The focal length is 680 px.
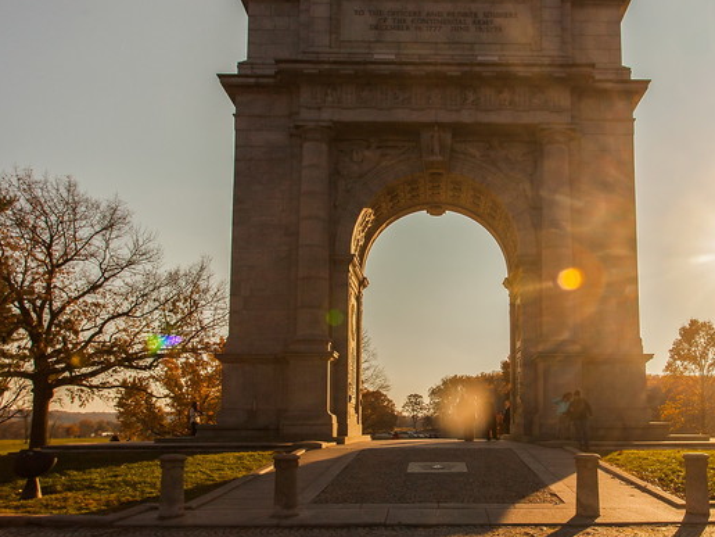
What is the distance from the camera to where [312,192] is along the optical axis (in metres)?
26.6

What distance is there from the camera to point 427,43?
28.4 m

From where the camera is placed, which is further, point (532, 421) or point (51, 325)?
point (51, 325)

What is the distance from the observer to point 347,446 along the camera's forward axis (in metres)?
23.7

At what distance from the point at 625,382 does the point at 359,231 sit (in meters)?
12.3

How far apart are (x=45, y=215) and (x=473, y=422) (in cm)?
2044

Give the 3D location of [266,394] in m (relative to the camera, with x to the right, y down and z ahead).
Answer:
(-3.32, 4.75, 25.71)

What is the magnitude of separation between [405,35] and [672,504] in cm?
2269

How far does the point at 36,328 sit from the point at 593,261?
2248 centimetres

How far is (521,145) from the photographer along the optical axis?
90.4 feet

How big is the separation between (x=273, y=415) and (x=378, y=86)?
1346 cm

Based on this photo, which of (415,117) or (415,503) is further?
(415,117)

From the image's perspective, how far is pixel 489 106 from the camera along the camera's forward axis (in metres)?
27.1

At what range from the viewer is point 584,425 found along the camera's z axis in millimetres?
19091

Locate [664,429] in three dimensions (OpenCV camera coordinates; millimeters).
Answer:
(11277, 5882, 23319)

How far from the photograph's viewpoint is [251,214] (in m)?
27.6

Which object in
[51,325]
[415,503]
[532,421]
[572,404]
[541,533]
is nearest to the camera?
[541,533]

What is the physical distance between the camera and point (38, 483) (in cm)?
1355

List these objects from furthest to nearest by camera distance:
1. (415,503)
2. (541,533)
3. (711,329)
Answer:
1. (711,329)
2. (415,503)
3. (541,533)

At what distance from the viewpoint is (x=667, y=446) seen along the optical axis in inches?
828

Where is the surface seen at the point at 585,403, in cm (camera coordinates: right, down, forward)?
(670, 393, 1897)

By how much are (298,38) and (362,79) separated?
3.80 meters

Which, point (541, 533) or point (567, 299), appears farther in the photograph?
point (567, 299)
